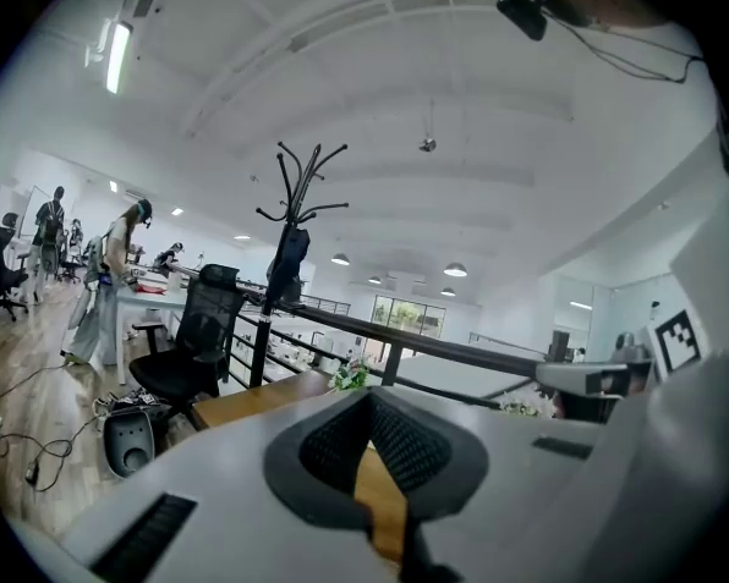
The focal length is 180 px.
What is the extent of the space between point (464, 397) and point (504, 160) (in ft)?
10.69

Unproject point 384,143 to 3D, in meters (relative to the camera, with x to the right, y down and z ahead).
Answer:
(0.317, -2.339, 2.470)

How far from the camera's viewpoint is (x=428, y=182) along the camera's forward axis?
309.5 centimetres

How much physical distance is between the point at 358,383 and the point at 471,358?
19.99 inches

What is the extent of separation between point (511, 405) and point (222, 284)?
1.77 metres

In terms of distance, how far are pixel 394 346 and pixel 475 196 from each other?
3.60 metres

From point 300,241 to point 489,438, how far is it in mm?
674

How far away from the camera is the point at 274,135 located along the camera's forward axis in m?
2.40

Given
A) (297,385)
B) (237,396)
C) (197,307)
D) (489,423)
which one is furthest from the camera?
(197,307)

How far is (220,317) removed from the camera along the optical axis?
1.11 meters

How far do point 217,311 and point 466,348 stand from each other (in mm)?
1566

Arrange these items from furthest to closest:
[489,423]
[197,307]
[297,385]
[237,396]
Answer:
[197,307] → [297,385] → [237,396] → [489,423]

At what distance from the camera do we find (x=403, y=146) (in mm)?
2441

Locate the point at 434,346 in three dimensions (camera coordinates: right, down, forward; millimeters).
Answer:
(315, 245, 775)

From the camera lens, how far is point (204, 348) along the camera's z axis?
101.6 centimetres

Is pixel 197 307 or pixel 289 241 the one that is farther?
pixel 197 307

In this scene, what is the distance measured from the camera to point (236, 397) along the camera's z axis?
45.2cm

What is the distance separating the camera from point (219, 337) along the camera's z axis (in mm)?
1066

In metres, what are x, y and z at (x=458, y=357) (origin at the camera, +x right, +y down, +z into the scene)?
(0.411, 0.288, 0.732)

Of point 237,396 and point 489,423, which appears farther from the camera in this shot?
point 237,396

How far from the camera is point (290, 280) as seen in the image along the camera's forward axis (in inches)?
23.91

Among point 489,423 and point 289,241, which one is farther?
point 289,241

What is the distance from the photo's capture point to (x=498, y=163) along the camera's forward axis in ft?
7.05
